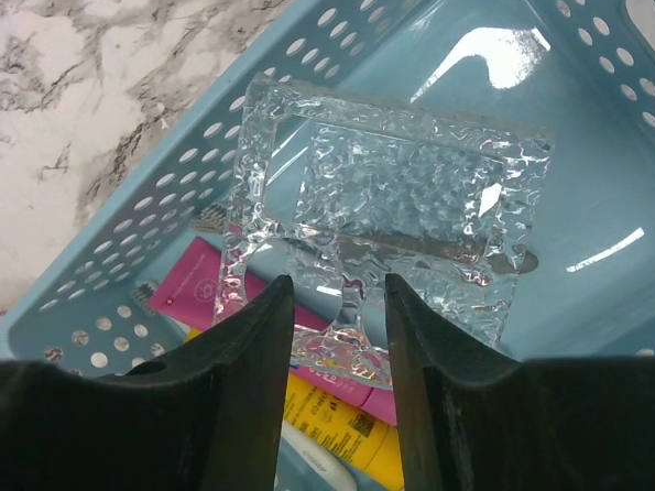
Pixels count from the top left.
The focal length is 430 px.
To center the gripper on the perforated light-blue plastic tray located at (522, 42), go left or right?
Right.
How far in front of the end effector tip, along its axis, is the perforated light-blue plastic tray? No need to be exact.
111 millimeters.
